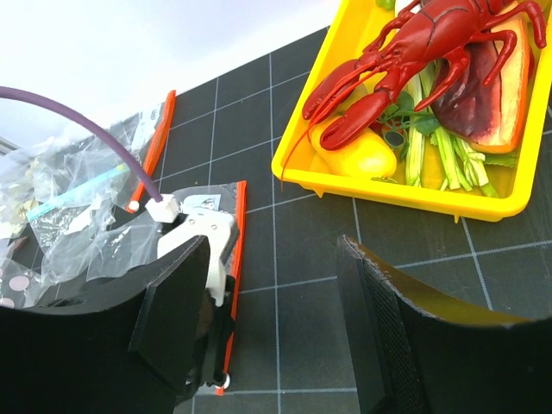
lateral correction for the dark red-purple slab at (483, 95) = Right 18.9 centimeters
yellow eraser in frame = No
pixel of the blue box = No blue box visible
